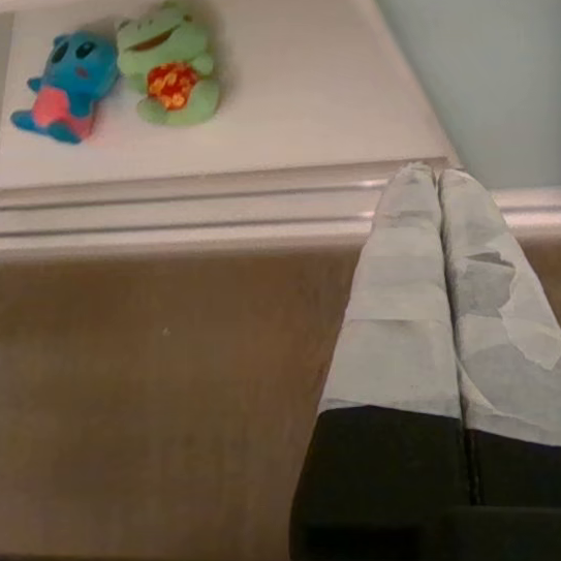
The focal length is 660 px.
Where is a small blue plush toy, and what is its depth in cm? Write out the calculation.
Location: (76, 82)
Edge pixels: (46, 134), (93, 34)
Size in the image = √((93 − 46)² + (134 − 34)²) = 110 px
Actual size ≈ 16.1 cm
Distance = focal length × actual size ÷ size in the image = 660 × 16.1 ÷ 110 = 96.6 cm
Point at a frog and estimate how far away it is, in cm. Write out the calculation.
Location: (164, 42)
Edge pixels: (148, 15), (195, 124)
Size in the image = √((195 − 148)² + (124 − 15)²) = 119 px
Actual size ≈ 16.7 cm
Distance = focal length × actual size ÷ size in the image = 660 × 16.7 ÷ 119 = 92.6 cm
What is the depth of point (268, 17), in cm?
98.6
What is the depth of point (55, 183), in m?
1.03
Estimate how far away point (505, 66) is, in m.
0.50
